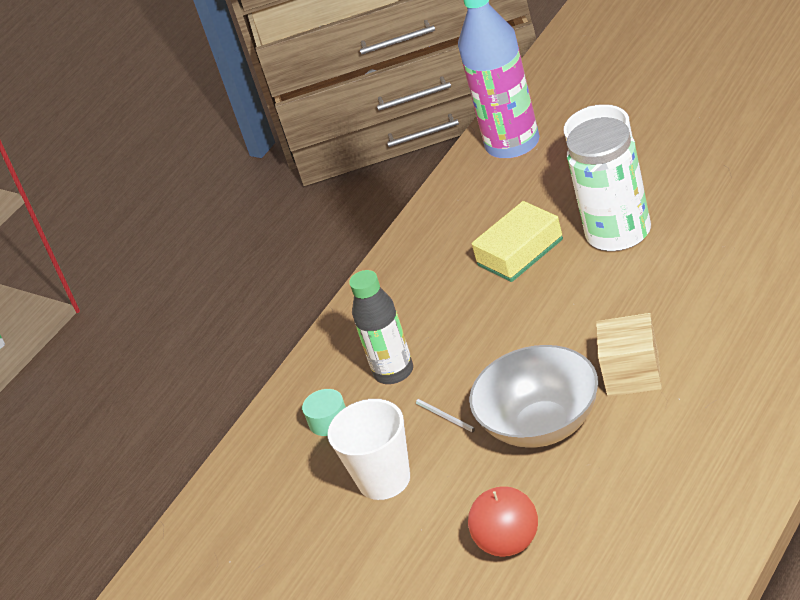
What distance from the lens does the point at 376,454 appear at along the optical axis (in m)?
1.894

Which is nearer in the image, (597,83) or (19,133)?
(597,83)

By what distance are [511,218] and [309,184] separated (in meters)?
1.643

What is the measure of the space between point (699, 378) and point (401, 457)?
0.321 meters

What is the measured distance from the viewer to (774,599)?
2775 mm

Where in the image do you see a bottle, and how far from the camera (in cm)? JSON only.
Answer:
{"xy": [379, 329], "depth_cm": 202.6}

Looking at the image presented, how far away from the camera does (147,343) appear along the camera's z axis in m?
3.564

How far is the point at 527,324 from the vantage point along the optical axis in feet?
6.881

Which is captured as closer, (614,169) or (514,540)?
(514,540)

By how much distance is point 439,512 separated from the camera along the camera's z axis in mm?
1918

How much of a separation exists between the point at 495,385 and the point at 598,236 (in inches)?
9.78

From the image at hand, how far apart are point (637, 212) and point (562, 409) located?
273 millimetres

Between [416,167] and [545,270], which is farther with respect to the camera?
[416,167]

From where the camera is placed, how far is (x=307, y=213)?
3748 millimetres

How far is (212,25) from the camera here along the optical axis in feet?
12.190

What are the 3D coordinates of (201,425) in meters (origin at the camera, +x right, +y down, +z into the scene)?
(-0.349, 0.220, 3.357)

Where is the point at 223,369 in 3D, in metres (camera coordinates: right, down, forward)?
(-0.319, 0.126, 3.456)

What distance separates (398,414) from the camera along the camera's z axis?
1.925m
